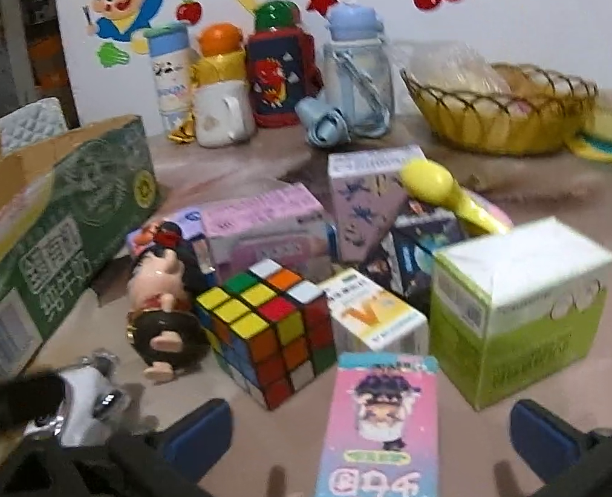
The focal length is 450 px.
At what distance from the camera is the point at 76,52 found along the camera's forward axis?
2.709 ft

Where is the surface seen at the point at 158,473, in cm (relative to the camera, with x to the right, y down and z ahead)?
(-2.8, 3.9, 7.1)

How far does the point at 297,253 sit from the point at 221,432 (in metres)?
0.163

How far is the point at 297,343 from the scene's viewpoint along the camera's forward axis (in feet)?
0.736

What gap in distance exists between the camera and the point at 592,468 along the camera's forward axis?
2.42 inches

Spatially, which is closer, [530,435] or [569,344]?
[530,435]

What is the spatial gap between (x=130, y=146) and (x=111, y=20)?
54.6 cm

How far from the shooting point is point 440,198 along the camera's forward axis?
0.843 ft

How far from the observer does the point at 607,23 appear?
1.675 ft

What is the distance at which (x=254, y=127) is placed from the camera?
65.3 centimetres

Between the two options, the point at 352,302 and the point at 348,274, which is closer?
the point at 352,302

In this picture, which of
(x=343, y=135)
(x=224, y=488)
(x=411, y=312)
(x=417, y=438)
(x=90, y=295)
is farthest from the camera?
(x=343, y=135)

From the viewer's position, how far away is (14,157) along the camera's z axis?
479mm

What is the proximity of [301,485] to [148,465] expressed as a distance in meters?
0.135

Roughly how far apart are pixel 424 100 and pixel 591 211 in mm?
233

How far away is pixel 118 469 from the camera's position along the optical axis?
0.252 feet

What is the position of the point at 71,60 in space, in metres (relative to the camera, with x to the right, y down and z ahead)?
(-0.533, -0.425, 0.840)

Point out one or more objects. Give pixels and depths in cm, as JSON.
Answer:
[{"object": "cartoon doll", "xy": [164, 298], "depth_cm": 25.4}, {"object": "green-white carton", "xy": [517, 311], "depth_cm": 17.7}, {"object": "pink card box", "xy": [378, 441], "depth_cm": 16.1}]
